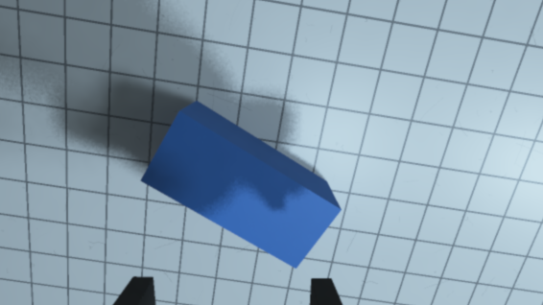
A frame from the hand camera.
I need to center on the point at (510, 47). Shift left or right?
right

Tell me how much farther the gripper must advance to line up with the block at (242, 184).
2.4 inches

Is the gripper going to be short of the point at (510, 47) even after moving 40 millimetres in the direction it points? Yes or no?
yes

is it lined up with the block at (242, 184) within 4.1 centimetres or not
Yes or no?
yes

